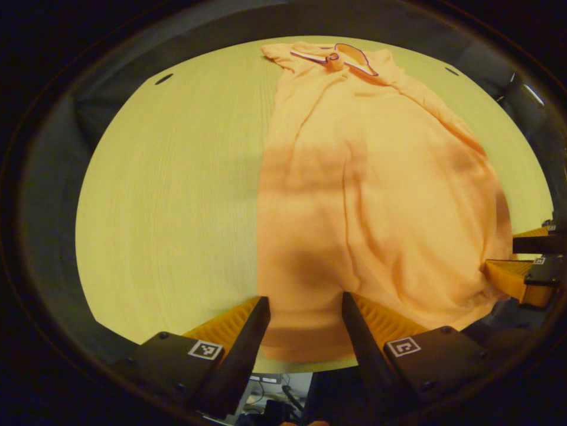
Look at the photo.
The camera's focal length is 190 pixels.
<question>What's the range from the camera to the tabletop at pixel (174,195)?</question>
<answer>17.3 centimetres.</answer>
<question>What's the range from the camera to the spot at pixel (422,273)?</question>
<answer>12.3 centimetres.</answer>
<question>What's the range from the camera to the spot at pixel (359,316)?</question>
<answer>9.8 centimetres.</answer>
<question>What's the range from the camera to the orange shirt at pixel (375,195)?</question>
<answer>14.5 centimetres.</answer>
<question>What's the range from the camera to the spot at pixel (212,282)?</question>
<answer>14.7 centimetres.</answer>
<question>What's the range from the camera to the spot at pixel (439,155)?</question>
<answer>14.9 centimetres.</answer>
